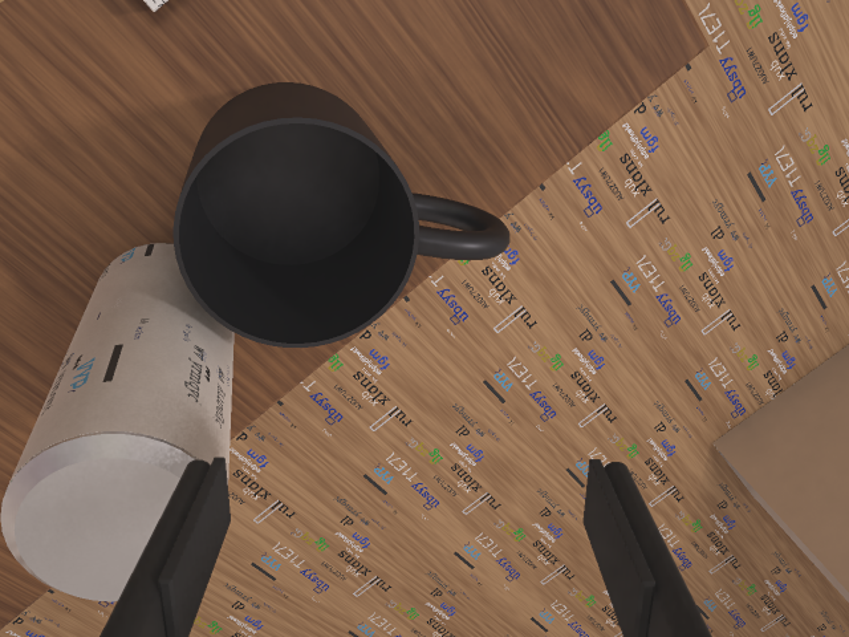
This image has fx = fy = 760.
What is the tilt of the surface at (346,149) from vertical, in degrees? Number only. 90
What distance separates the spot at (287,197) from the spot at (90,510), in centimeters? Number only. 15
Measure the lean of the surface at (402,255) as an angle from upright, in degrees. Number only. 1
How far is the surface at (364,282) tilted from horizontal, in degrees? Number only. 89
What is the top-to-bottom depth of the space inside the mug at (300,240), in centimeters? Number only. 6
